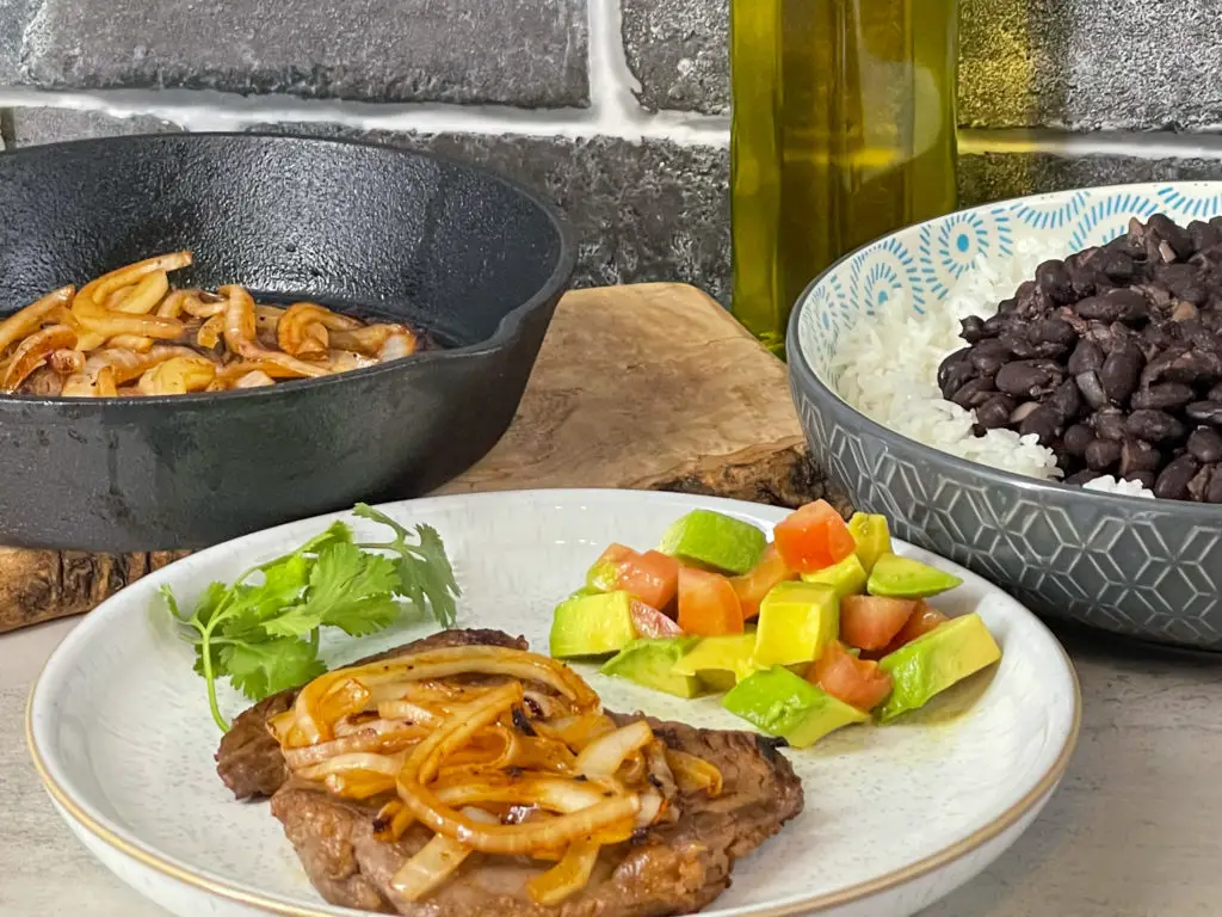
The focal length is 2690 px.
From the lens, the cilantro sprig is about 28.6 inches away.
The distance between the lens and the avocado and tomato salad is 27.6 inches.
The range from the camera to the grilled steak @ (263, 751) is 26.4 inches.
The z-distance from the camera to the avocado chunk @ (790, 707) is 26.9 inches.
Along the camera's viewing axis, the diced tomato chunk @ (637, 574) is 29.0 inches out.
